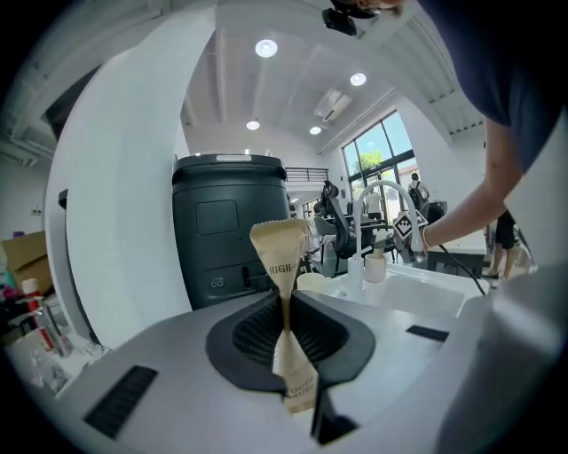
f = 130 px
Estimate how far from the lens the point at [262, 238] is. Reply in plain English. Along the camera's viewing axis, the point at [262, 238] is 107 mm out.
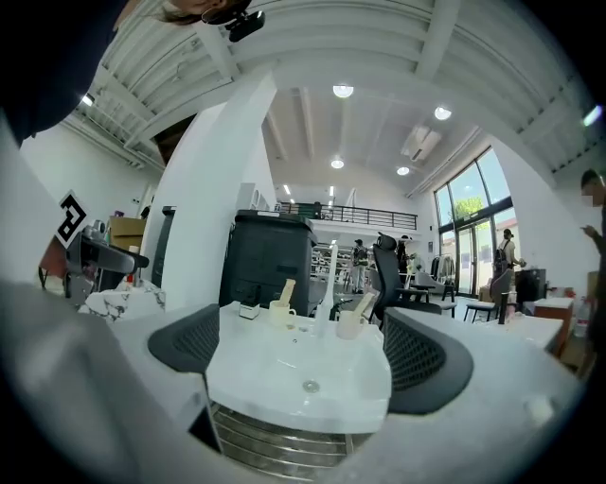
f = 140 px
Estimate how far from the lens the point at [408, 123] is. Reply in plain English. Along the camera's viewing axis, the point at [408, 123] is 3144 mm out.
